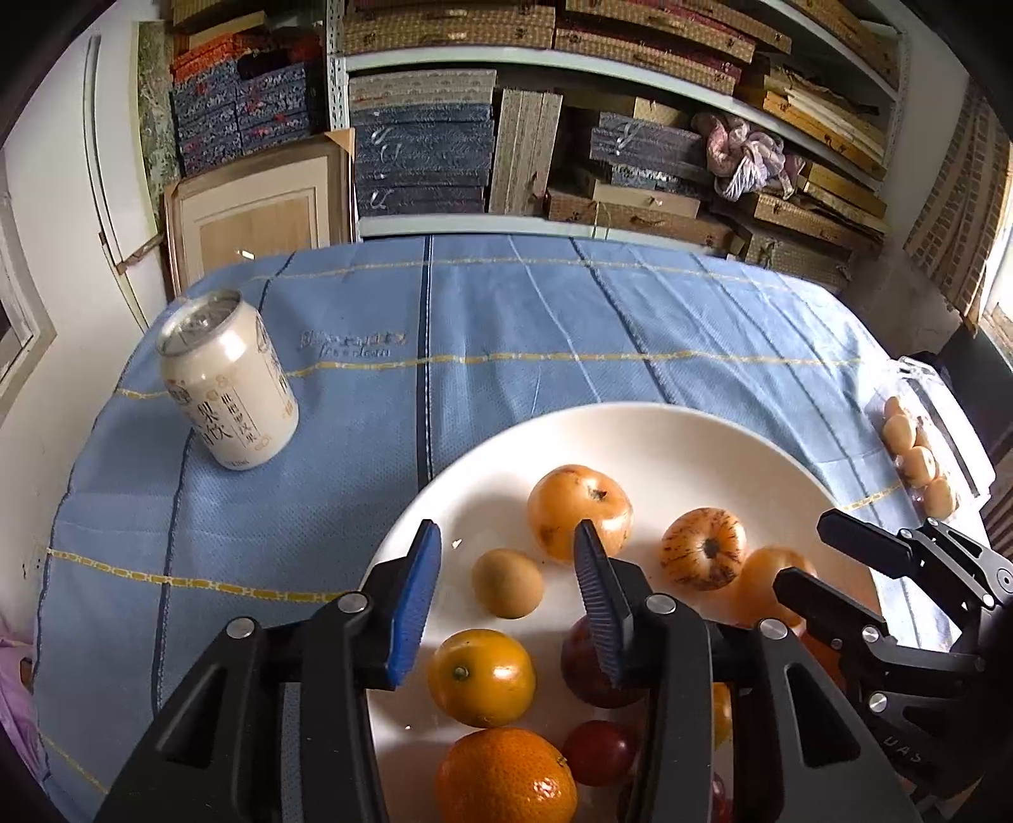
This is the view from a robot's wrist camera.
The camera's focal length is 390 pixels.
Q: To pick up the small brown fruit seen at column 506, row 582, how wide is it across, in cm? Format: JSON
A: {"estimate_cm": 2.9}
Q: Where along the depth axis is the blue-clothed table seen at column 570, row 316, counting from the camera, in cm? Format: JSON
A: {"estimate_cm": 30.8}
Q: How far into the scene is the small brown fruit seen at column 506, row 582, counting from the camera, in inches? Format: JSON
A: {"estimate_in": 5.4}
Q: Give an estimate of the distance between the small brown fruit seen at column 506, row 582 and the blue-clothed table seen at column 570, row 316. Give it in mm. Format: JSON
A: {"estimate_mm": 232}
